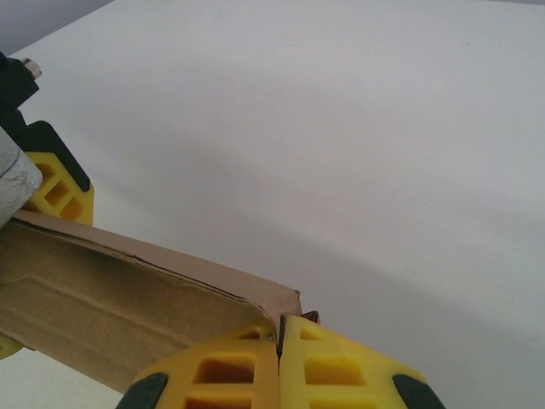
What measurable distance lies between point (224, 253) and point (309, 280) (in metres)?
0.065

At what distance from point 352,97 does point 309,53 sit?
4.18 inches

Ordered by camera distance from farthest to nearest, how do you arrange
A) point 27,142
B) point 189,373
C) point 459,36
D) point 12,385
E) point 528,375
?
1. point 459,36
2. point 12,385
3. point 528,375
4. point 27,142
5. point 189,373

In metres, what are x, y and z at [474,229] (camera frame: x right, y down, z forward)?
(0.135, 0.017, 0.231)

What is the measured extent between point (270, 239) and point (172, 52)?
35.1cm

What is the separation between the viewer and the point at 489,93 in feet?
1.036

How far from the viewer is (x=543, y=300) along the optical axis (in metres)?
0.194

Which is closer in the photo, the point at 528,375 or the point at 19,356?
the point at 528,375

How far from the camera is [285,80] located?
0.387 m

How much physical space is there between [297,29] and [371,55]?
123 millimetres

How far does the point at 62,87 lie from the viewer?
18.36 inches

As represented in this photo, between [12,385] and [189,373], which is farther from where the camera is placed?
[12,385]

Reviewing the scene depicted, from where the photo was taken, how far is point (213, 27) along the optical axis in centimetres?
50.9

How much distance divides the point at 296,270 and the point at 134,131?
0.796 feet

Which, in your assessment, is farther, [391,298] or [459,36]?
[459,36]

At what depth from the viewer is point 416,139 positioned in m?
0.294

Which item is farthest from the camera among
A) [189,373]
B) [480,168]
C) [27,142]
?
[480,168]

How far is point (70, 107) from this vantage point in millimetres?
428

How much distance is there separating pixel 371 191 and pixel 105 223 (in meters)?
0.215

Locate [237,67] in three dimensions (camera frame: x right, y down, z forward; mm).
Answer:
(-42, -164, 424)

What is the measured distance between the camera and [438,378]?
0.179 metres

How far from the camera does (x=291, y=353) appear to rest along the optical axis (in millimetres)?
71

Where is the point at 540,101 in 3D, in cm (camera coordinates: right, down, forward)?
(23.2, -8.9, 29.9)
